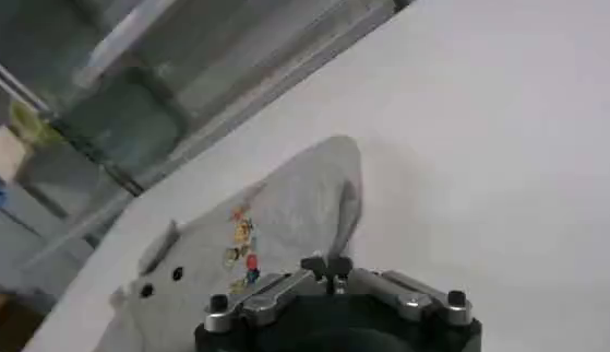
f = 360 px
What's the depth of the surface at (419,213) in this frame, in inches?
about 10.0 in
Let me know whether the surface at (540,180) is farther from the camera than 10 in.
no
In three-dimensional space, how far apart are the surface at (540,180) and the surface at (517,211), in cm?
about 2.4 cm
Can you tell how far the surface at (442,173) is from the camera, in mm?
about 266 mm
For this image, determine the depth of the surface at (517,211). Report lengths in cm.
about 20.0 cm
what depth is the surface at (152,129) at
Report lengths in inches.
about 47.9 in
